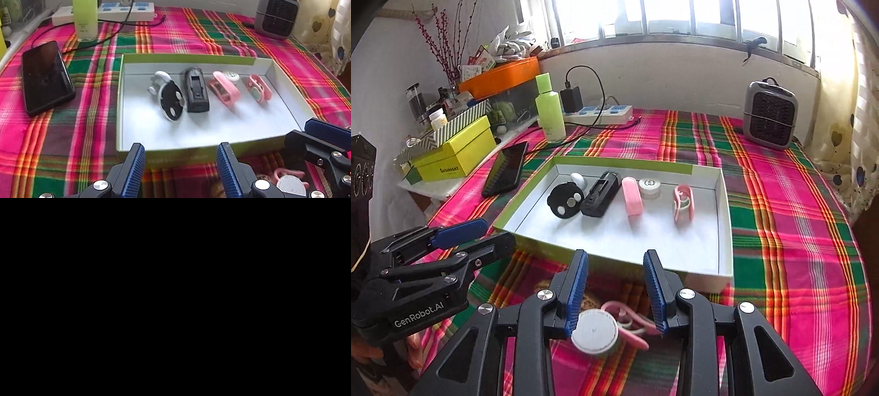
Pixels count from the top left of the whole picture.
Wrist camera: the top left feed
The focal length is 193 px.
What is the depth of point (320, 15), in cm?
57.8
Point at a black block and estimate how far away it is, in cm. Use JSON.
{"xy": [196, 90], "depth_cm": 23.3}
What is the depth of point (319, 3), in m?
0.554
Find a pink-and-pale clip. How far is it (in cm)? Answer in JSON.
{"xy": [257, 89], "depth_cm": 26.3}
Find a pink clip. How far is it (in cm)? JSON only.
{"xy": [290, 185], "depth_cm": 14.4}
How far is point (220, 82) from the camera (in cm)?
24.7
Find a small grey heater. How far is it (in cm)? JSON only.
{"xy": [276, 14], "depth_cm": 42.2}
